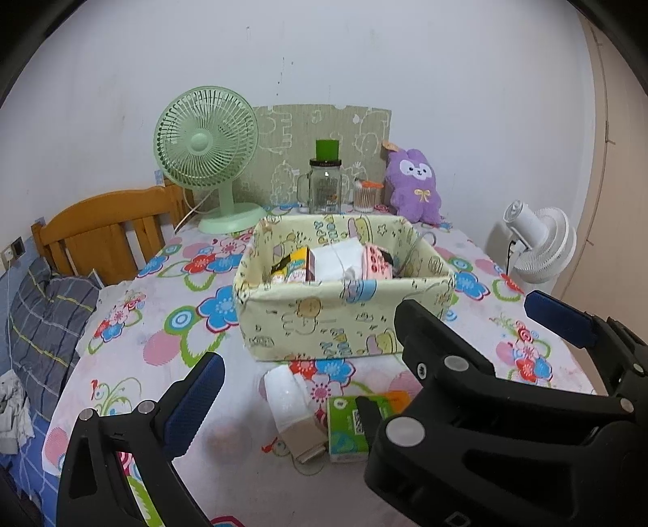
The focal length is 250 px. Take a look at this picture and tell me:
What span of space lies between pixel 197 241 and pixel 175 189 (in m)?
0.23

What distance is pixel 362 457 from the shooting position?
15.4 centimetres

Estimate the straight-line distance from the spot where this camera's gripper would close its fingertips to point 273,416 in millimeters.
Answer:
102

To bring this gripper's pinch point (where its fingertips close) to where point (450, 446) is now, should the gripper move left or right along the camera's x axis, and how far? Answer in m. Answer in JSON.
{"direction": "right", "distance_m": 0.026}

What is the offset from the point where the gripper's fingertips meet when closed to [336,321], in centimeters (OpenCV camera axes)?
(0.8, -0.2, 8.1)

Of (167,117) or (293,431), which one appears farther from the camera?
(167,117)

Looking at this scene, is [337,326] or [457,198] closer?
[337,326]

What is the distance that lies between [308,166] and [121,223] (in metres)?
0.65

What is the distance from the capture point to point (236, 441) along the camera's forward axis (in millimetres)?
171

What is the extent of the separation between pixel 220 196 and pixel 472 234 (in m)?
0.81

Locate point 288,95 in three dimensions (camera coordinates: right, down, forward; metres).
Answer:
(-0.097, -0.478, 0.500)

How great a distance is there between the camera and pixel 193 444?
6.32 inches

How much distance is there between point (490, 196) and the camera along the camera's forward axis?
2.265 ft

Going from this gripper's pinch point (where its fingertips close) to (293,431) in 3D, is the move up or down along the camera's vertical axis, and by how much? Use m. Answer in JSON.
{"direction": "down", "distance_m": 0.082}

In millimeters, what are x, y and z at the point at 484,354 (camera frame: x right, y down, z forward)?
(186, 84, 244)

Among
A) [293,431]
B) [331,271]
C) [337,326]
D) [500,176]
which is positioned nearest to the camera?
[293,431]

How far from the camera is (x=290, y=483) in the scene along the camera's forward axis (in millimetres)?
144

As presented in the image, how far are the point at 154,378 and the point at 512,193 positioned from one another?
3.542ft

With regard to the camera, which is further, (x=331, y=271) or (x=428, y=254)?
(x=331, y=271)

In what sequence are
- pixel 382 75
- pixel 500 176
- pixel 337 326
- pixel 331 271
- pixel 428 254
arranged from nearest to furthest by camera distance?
pixel 337 326 → pixel 428 254 → pixel 331 271 → pixel 382 75 → pixel 500 176

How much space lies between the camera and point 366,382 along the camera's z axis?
0.738 feet

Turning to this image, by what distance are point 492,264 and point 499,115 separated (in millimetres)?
565

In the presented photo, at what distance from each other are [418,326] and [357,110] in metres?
0.65

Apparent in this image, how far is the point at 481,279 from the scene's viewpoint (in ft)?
1.23

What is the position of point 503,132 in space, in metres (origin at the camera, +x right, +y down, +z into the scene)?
(0.586, -0.500, 0.558)

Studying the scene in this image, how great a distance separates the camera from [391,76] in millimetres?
477

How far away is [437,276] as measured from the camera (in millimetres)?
227
